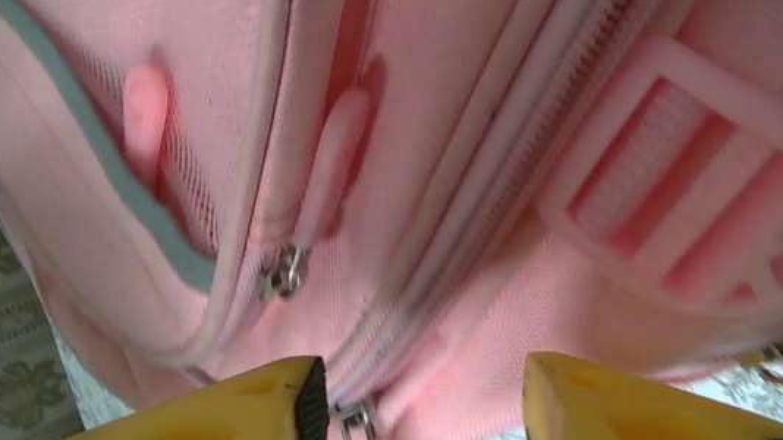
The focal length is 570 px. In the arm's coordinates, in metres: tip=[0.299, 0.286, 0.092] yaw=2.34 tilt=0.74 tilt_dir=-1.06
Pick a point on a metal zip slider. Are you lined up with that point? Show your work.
Metal zip slider: pixel (355, 423)
Spot straight below the gripper: (492, 329)
Error right in the image ≈ -0.026 m
Error up in the image ≈ -0.027 m
Image right, in the arm's axes = (cos(yaw), sin(yaw)) = (cos(2.34), sin(2.34)) = (-0.696, 0.718)
Image up, in the arm's axes = (-sin(yaw), cos(yaw)) = (-0.718, -0.696)
Move = error right · image right + error up · image up = -0.026 · (-0.696, 0.718) + (-0.027) · (-0.718, -0.696) = (0.037, 0.000) m
New position = tip + move = (0.299, 0.286) + (0.037, 0.000) = (0.336, 0.286) m
Distance to move = √(0.037² + 0.000²) = 0.037 m
Lined up (within 0.02 m)? 0.037 ≥ 0.02, so no
